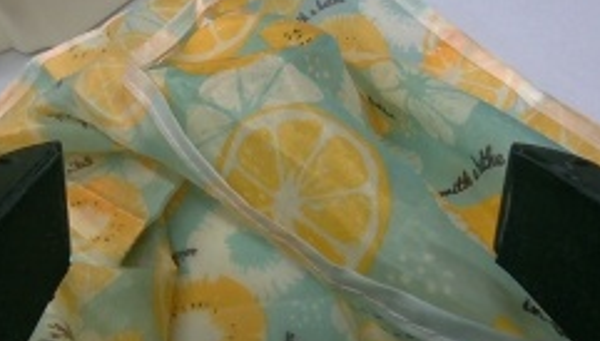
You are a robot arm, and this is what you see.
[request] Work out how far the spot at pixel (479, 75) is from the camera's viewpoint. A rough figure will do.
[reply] 187 millimeters
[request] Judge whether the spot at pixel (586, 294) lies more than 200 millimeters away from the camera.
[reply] No
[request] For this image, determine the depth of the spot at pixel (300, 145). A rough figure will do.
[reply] 132 millimeters
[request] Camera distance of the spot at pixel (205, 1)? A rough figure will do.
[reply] 182 millimeters
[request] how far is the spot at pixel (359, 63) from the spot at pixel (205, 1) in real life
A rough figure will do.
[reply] 58 millimeters
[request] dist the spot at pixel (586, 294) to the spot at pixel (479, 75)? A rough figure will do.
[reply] 119 millimeters
